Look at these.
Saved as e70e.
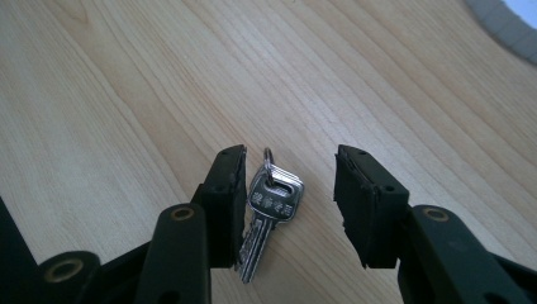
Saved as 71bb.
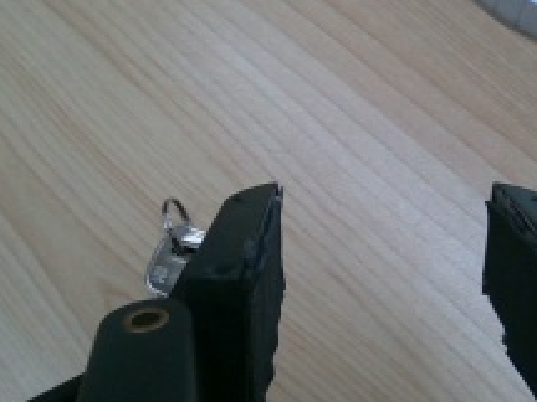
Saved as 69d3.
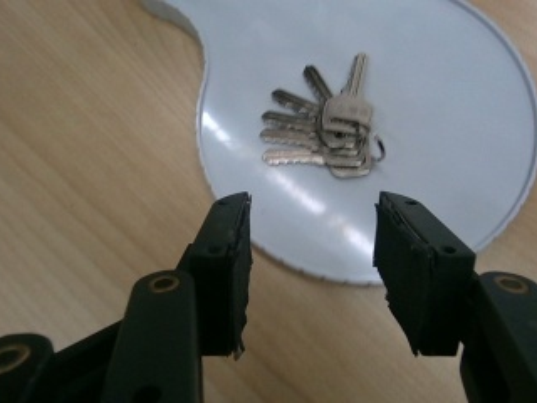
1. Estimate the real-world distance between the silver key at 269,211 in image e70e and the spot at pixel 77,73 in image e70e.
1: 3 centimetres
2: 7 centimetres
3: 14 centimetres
3
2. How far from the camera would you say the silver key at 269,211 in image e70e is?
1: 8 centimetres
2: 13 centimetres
2
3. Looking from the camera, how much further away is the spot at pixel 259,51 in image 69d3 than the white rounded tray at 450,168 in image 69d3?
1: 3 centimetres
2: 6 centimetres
1
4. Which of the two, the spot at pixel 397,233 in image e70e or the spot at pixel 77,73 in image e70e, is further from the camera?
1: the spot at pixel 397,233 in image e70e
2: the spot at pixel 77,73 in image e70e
2
